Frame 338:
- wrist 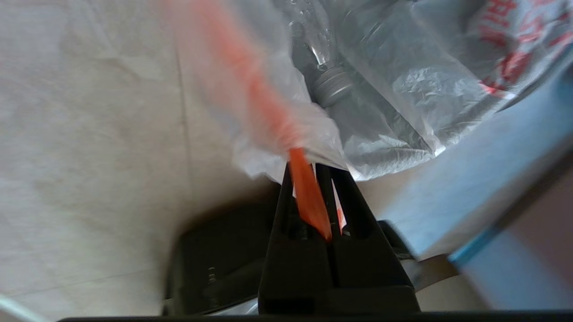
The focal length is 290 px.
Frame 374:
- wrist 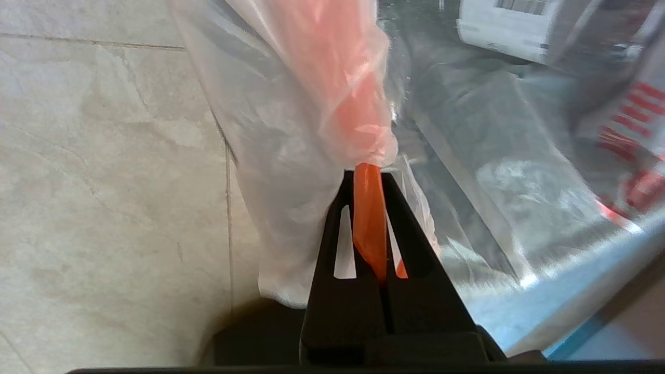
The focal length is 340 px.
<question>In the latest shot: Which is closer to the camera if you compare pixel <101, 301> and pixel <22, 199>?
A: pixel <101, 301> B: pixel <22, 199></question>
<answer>B</answer>
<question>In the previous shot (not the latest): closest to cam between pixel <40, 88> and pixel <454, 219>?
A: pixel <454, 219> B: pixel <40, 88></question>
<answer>B</answer>
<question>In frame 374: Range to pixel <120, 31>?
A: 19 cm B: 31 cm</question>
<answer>B</answer>
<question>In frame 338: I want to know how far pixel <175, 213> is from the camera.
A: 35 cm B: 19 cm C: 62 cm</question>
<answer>C</answer>
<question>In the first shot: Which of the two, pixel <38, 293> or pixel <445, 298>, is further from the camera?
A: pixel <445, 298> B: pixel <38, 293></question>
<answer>A</answer>
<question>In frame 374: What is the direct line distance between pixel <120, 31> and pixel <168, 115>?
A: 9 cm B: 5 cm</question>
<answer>A</answer>
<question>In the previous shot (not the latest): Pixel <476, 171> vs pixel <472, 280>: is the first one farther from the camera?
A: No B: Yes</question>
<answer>A</answer>
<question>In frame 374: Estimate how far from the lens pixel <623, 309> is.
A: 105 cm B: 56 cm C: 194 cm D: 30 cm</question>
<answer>A</answer>
